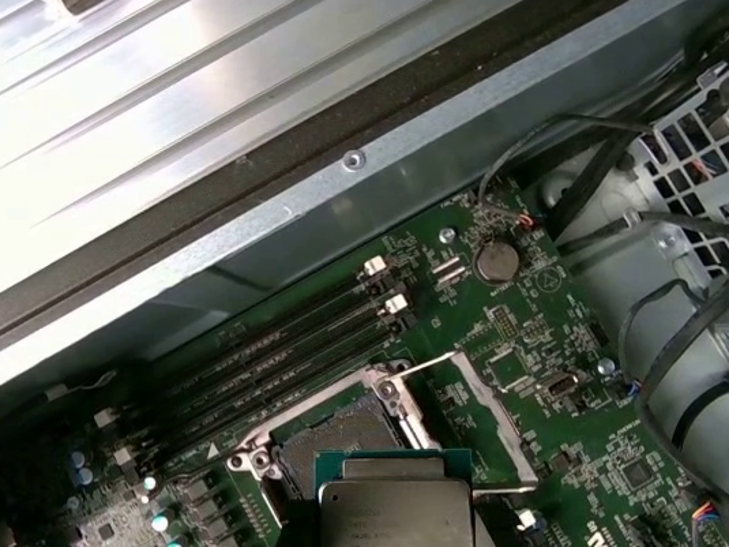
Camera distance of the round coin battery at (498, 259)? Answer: That's 26.6 centimetres.
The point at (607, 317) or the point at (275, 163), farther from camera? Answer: The point at (607, 317), I'd say.
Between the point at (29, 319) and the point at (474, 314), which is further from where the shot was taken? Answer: The point at (474, 314) is the farther one.
